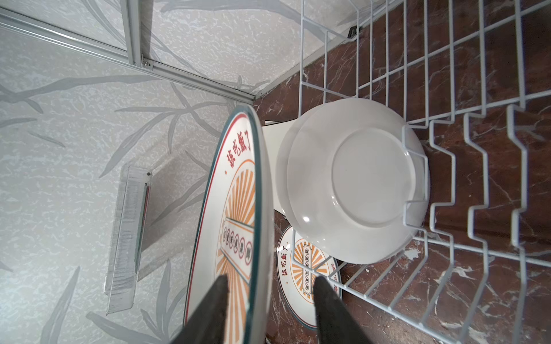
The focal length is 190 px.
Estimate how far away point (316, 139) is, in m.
0.230
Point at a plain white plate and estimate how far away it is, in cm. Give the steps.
Pixel: (354, 176)
Edge pixels: (286, 186), (424, 175)
Apparent size = √((424 − 286)² + (186 − 175)²) = 138 px
True size ≈ 17.3 cm
Depth = focal length × true size ÷ apparent size = 190 × 17.3 ÷ 138 = 23.8 cm
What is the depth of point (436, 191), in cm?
25.6
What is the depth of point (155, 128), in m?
0.638
